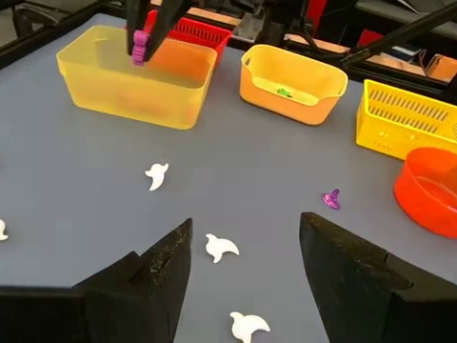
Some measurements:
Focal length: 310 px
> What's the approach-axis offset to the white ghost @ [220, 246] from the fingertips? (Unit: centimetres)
14.7 cm
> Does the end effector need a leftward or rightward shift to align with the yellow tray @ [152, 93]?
left
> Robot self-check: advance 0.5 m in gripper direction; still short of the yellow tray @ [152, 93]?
no
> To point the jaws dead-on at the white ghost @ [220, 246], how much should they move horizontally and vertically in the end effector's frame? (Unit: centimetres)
left: 0.2 cm, down: 10.3 cm
